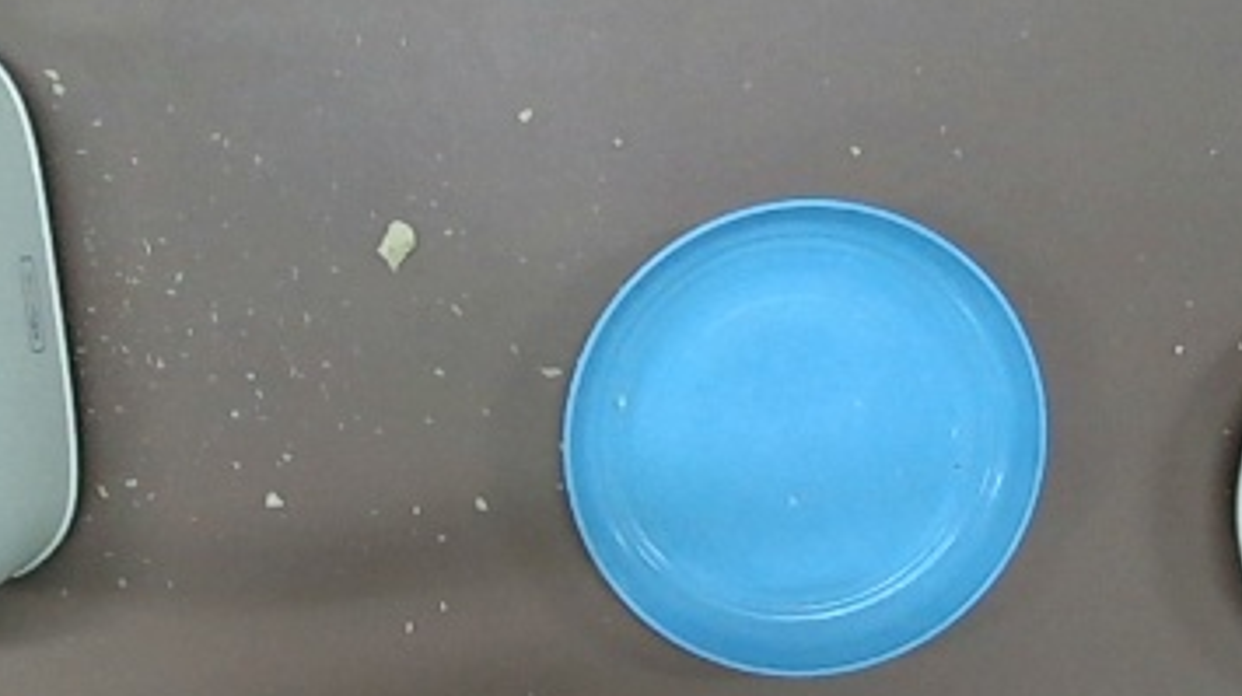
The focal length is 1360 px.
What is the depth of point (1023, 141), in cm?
56.4
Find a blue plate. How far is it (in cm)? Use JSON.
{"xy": [802, 449], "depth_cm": 57.6}
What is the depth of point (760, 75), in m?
0.56
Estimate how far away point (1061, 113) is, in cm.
56.2
